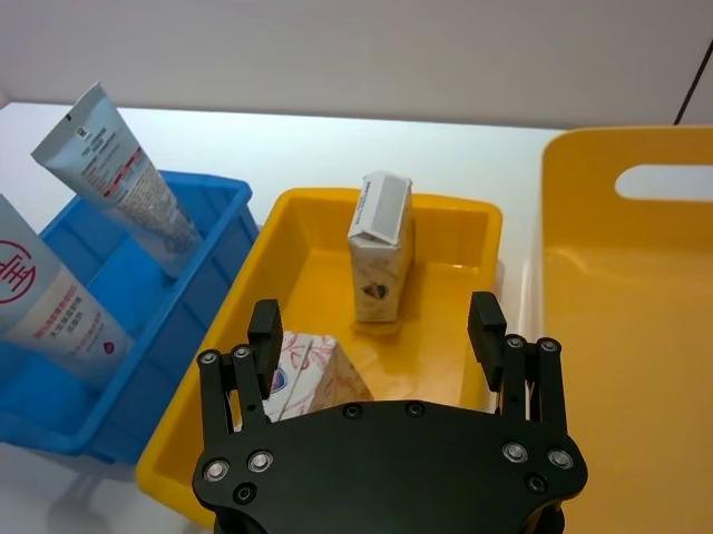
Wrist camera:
How much depth separates the spot at pixel [128, 282] from the spot at pixel [80, 19]? Answer in m. A rough figure will do.

0.12 meters, approximately.

I want to know how far the spot at pixel [29, 464] is from the camera. Answer in m. A rough figure will do.

Approximately 0.34 meters.

In this image, is the spot at pixel [614, 435] over 0.1 meters away from the camera? Yes or no?

Yes

